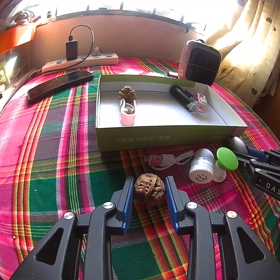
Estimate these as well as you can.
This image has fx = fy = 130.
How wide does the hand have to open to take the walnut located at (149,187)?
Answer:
1.1 inches
